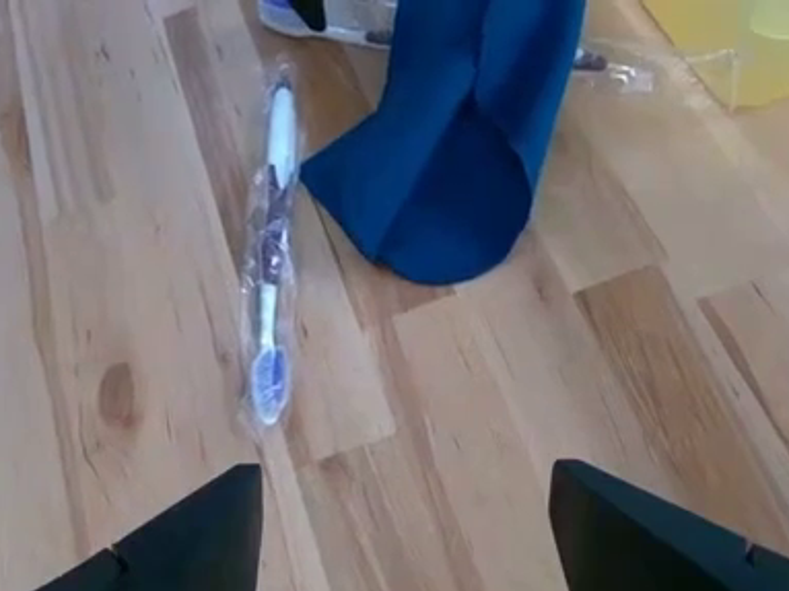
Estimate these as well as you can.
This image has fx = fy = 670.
Question: If the wrapped toothbrush seen at (270,291) should be pushed away from the pouch seen at (456,145), do the fingers go on its right or left side in the camera image?
(A) left
(B) right
Answer: B

Question: To push the wrapped toothbrush seen at (270,291) aside, should the gripper travel along the left or right part of the frame?
(A) left
(B) right
Answer: A

